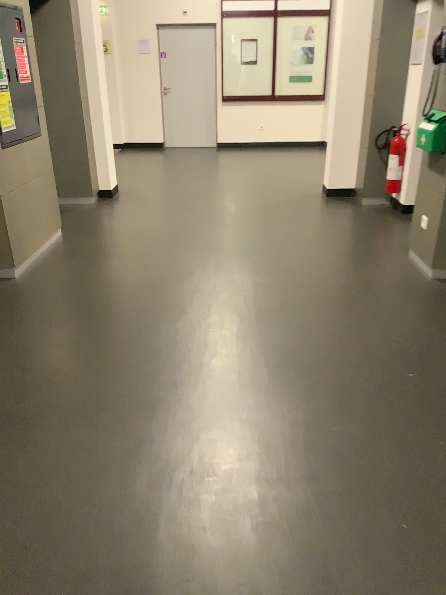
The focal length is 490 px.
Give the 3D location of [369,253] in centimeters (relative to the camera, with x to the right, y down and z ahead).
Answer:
(119, -30, 399)

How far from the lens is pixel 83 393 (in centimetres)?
231

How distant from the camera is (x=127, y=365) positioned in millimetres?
2518

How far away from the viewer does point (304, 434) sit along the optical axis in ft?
6.64

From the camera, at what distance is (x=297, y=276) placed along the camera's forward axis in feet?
11.6

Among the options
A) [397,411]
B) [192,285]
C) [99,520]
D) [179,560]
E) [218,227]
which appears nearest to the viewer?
[179,560]

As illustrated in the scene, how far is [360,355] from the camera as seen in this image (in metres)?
2.57

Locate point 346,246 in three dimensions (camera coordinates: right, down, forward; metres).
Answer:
(1.05, -0.38, 4.15)

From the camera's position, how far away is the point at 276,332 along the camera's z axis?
2805mm

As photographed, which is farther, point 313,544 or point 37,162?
point 37,162

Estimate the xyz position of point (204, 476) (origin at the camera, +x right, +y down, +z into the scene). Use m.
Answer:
(-0.07, 0.68, 1.82)

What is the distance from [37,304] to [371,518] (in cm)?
235

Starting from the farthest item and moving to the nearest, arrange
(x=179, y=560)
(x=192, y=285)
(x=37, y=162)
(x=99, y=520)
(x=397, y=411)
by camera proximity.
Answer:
(x=37, y=162)
(x=192, y=285)
(x=397, y=411)
(x=99, y=520)
(x=179, y=560)

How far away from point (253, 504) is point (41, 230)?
2.87 meters

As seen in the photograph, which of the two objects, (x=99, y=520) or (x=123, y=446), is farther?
(x=123, y=446)

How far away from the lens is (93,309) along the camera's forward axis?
3.08 metres

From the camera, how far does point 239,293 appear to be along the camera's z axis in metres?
3.29

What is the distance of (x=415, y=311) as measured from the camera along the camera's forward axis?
9.88ft

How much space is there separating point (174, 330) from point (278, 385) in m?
0.77

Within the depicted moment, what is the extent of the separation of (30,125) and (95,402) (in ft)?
7.62

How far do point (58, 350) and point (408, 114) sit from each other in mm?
3047

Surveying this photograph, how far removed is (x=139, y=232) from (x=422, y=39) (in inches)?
118

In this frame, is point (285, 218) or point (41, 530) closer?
point (41, 530)
